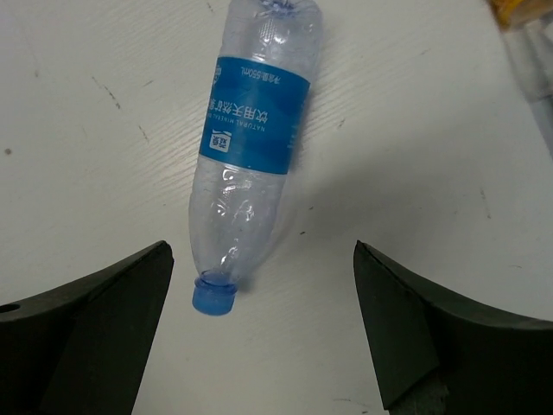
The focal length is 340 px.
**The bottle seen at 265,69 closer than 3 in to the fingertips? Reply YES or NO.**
NO

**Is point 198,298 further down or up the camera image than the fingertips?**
down

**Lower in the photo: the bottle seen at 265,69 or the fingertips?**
the fingertips

